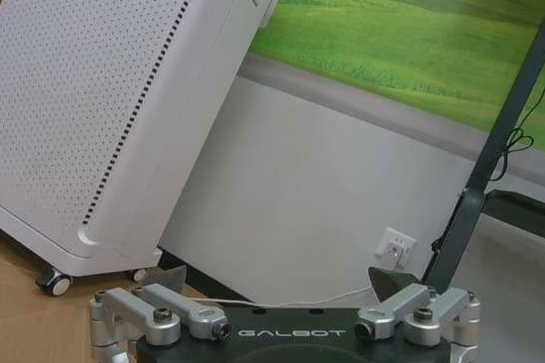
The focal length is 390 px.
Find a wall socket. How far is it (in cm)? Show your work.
Pixel: (395, 247)
Edges: (378, 244), (409, 258)
Size in the image = sqrt((409 - 378)^2 + (258 - 244)^2) = 34 px
Actual size: about 8.7 cm
Distance from the camera = focal length * actual size / size in the image = 390 * 8.7 / 34 = 99.8 cm
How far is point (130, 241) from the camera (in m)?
0.93
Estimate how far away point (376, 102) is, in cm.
113.2
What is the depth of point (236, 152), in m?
1.25
